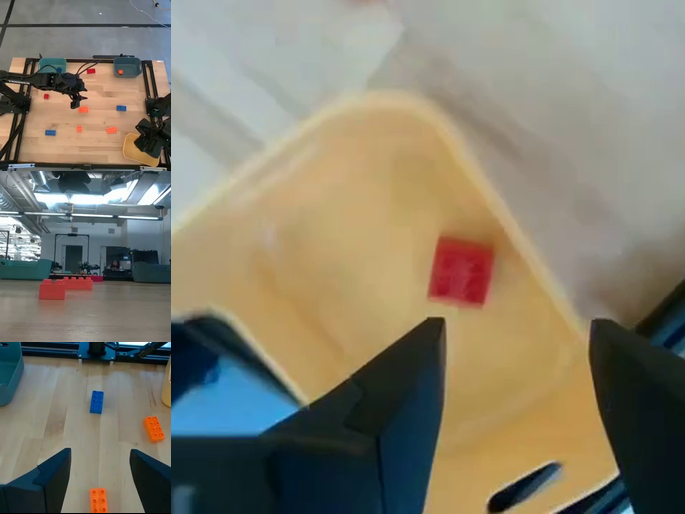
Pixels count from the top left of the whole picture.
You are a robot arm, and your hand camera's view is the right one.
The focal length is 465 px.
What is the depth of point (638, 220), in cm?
26.6
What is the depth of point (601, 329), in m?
0.11
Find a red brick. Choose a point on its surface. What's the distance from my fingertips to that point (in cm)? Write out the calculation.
Where the fingertips would meet: at (523, 335), depth ≈ 10.9 cm
Red brick: at (458, 272), depth ≈ 24.9 cm
Forward = object depth - fingertip depth = 24.9 - 10.9 = 14.0 cm
Right of the fingertips ≈ -2.1 cm
Down from the fingertips ≈ -1.0 cm
Total distance = sqrt(forward^2 + right^2 + down^2) = sqrt(14.0^2 + (-2.1)^2 + (-1.0)^2) = 14.2 cm
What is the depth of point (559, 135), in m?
0.25
